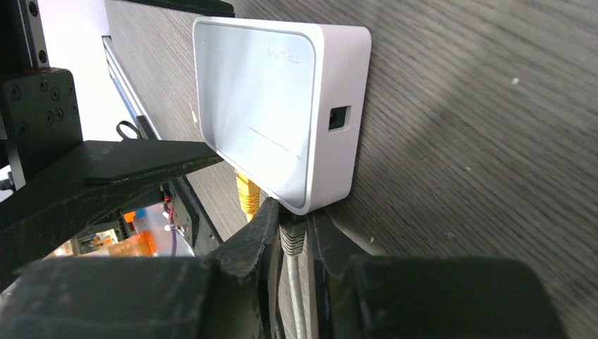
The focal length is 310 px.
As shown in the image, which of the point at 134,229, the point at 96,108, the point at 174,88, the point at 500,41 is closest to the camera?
the point at 500,41

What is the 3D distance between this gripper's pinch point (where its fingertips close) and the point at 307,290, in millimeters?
64

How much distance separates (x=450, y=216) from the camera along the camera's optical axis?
0.315 ft

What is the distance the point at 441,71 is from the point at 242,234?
7.6cm

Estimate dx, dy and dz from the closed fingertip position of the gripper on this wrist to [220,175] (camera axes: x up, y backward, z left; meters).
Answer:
(0.013, -0.104, 0.064)

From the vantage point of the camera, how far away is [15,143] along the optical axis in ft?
0.398

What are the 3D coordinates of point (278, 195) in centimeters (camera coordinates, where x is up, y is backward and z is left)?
(-1.0, -12.9, 1.0)

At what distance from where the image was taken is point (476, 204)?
0.088 metres

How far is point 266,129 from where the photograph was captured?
123mm

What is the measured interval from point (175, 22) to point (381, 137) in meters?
0.206

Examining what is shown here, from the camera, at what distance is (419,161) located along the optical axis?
9.9 cm

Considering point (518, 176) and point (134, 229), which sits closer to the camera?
point (518, 176)

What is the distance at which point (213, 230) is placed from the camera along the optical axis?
1.030 feet

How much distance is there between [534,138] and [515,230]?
2.6cm

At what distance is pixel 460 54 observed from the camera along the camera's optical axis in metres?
0.080

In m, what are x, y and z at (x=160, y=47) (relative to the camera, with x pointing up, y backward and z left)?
(0.115, -0.284, 0.132)

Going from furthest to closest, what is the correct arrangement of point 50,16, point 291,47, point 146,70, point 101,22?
point 101,22 > point 50,16 > point 146,70 > point 291,47

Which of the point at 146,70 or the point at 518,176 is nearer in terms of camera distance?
the point at 518,176

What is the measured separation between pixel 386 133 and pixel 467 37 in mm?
38

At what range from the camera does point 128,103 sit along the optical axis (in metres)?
0.508

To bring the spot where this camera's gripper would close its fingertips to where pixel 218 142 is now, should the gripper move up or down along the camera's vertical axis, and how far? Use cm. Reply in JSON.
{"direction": "up", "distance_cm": 3.2}

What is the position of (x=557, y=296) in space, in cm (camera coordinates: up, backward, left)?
(-3.2, -7.8, -6.6)

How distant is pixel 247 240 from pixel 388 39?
76 mm

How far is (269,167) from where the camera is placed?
0.128 meters

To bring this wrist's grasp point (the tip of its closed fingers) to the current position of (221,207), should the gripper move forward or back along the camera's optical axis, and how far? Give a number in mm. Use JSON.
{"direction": "forward", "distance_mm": 125}

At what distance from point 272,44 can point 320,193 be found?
0.056 meters

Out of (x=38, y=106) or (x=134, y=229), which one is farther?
(x=134, y=229)
